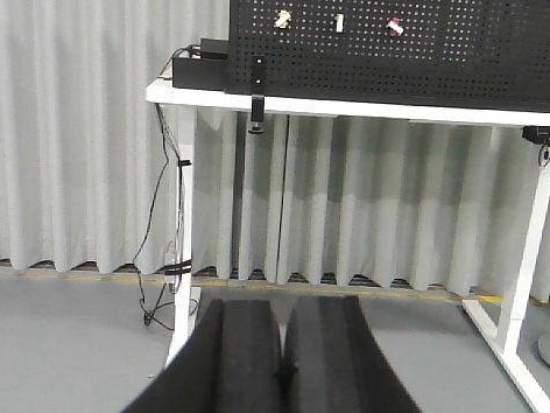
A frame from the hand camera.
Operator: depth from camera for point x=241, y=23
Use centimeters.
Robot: 127.9 cm
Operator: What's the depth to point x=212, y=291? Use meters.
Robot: 2.178 m
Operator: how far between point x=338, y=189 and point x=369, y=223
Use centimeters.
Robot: 19.5 cm
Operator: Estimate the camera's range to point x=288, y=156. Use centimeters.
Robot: 207.0 cm
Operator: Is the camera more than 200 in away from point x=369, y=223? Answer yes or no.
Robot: no
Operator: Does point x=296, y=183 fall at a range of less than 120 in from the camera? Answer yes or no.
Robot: yes
